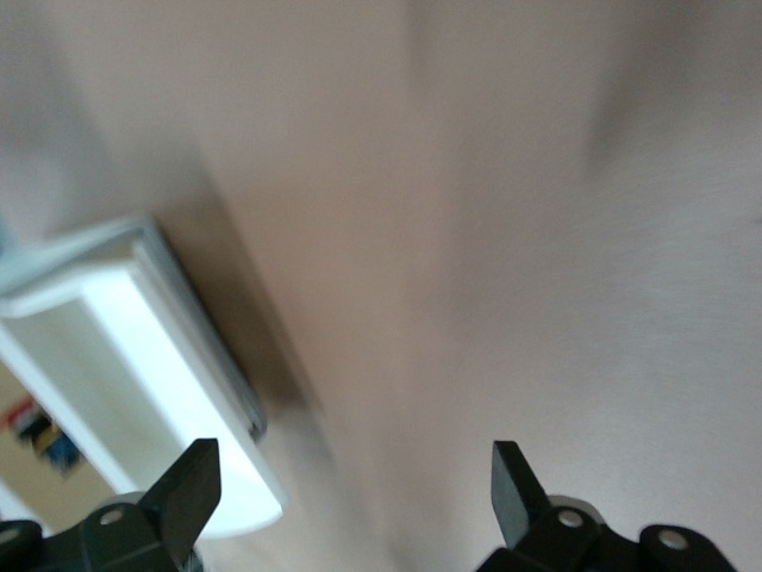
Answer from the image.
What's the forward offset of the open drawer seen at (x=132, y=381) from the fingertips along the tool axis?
28.5 cm.

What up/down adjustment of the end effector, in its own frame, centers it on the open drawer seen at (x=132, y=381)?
Down 5.3 cm.

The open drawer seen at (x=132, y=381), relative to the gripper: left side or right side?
Left.

